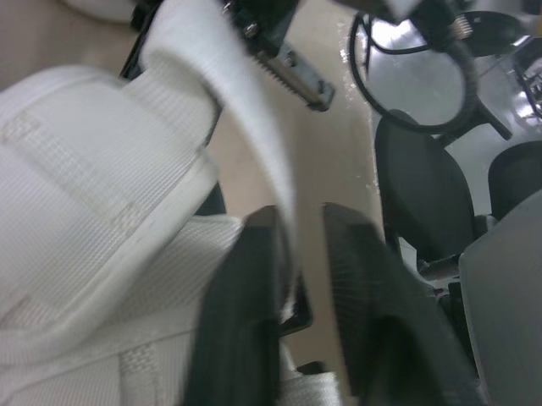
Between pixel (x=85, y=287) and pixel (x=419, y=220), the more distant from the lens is pixel (x=419, y=220).
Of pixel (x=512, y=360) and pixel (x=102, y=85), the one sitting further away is pixel (x=512, y=360).
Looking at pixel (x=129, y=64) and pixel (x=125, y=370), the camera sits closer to pixel (x=125, y=370).
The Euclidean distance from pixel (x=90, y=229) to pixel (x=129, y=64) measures 7.1 cm.
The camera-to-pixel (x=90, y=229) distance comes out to 7.1 cm.
